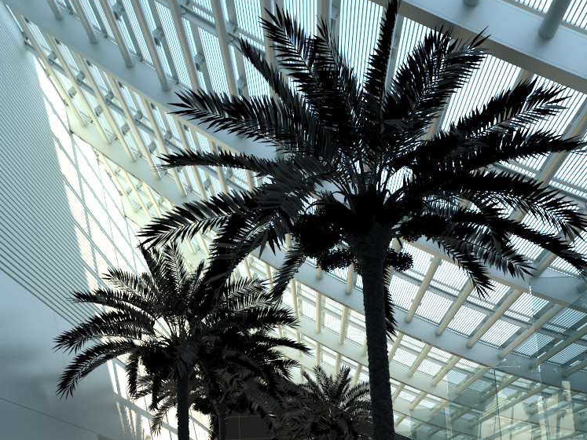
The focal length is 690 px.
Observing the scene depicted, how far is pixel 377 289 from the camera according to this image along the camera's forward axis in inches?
309

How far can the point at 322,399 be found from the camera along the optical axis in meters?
25.5

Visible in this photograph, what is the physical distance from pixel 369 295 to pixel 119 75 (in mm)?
9862

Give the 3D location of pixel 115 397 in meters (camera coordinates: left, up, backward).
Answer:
(4.58, -4.49, -17.24)

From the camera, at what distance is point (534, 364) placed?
18.5 feet

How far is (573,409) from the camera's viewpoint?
3.97 m

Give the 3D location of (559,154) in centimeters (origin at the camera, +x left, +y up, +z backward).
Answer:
(-382, 93, -1009)

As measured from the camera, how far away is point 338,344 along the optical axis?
83.7 feet

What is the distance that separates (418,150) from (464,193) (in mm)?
1305

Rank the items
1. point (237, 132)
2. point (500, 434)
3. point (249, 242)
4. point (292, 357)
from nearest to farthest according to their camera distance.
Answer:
point (500, 434) < point (249, 242) < point (237, 132) < point (292, 357)

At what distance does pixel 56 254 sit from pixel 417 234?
10901 mm

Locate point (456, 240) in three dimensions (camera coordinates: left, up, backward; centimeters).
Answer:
(-219, -26, -930)

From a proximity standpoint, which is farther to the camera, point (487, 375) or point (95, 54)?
point (95, 54)

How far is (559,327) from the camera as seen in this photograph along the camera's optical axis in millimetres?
4188

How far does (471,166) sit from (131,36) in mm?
9889

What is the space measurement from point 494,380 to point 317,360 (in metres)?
23.7

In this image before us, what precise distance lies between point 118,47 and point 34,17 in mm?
1942

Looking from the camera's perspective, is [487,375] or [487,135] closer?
[487,375]

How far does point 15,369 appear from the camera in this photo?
37.3ft

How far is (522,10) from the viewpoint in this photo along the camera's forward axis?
340 inches

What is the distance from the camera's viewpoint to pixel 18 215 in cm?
1435

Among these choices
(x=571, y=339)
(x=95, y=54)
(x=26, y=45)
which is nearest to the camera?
(x=571, y=339)

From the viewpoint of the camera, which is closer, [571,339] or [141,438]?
[571,339]
